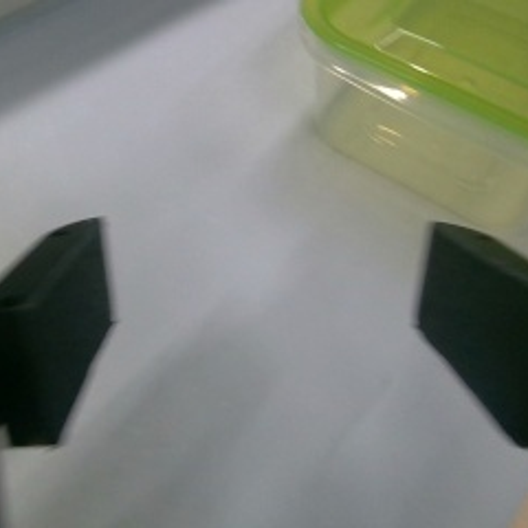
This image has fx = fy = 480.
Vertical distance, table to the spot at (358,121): 0.0 centimetres
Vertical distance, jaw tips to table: 3.6 centimetres
